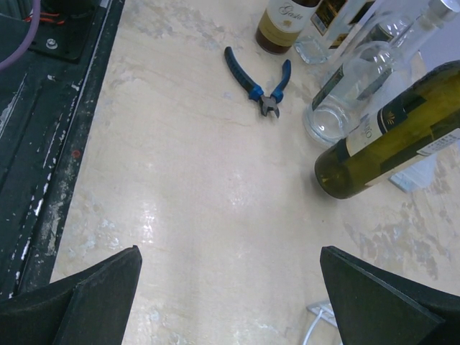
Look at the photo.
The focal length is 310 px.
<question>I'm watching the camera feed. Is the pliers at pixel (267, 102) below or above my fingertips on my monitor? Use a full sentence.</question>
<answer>The pliers at pixel (267, 102) appears above the fingertips in the shot.</answer>
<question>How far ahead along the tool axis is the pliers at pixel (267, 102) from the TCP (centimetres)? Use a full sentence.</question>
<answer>The axial distance from the jaws to the pliers at pixel (267, 102) is 36.0 cm.</answer>
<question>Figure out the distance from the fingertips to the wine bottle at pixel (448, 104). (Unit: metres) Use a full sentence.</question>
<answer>From the end effector fingertips to the wine bottle at pixel (448, 104) it is 0.270 m.</answer>
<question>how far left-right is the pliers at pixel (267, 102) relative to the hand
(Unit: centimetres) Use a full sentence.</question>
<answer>The arm's lateral step to align the jaws with the pliers at pixel (267, 102) is 5.7 cm right.</answer>
